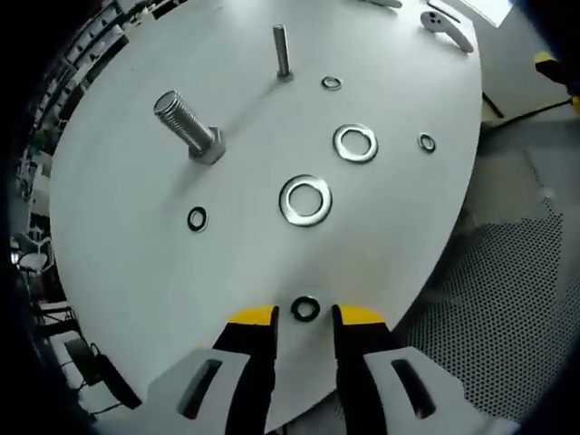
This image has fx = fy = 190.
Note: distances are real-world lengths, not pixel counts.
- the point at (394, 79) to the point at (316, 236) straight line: 18.5 cm
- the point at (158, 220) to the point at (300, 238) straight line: 12.6 cm
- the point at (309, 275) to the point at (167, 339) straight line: 15.2 cm
